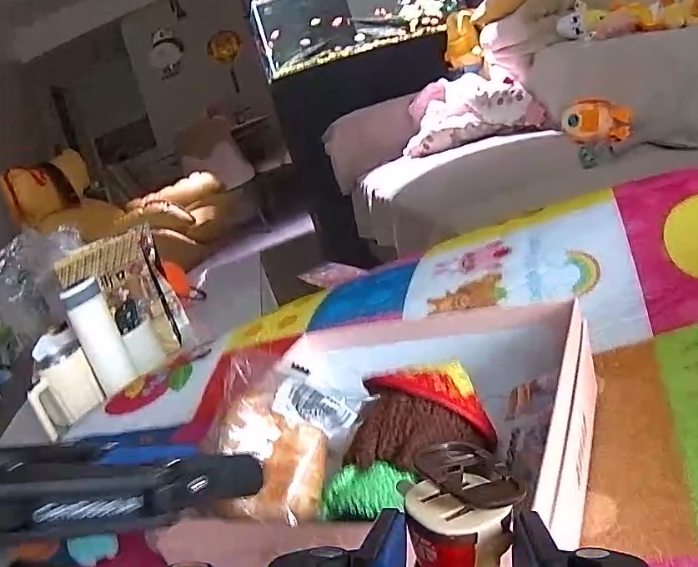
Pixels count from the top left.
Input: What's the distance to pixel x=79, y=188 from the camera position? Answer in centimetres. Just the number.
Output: 264.9
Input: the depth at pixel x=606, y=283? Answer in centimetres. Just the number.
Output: 45.3
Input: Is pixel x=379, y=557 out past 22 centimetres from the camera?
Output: no
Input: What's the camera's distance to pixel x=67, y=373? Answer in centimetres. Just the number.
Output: 87.6
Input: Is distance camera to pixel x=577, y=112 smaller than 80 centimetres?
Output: no
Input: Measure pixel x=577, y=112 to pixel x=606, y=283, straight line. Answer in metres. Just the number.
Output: 1.183
